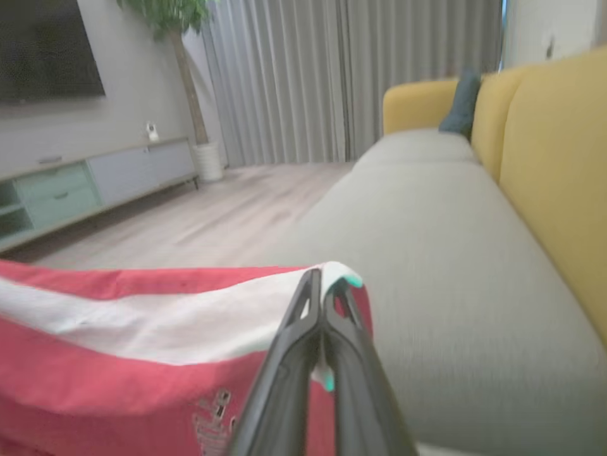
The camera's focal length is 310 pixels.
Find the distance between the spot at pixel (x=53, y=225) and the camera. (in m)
1.914 m
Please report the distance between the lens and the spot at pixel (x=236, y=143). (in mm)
3986 mm
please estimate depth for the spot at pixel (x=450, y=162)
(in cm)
118.5 cm
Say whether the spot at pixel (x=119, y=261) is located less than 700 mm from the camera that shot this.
no
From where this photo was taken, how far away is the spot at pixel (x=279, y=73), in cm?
351.4 cm
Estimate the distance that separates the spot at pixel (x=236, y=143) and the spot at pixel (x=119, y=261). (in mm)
2634 mm
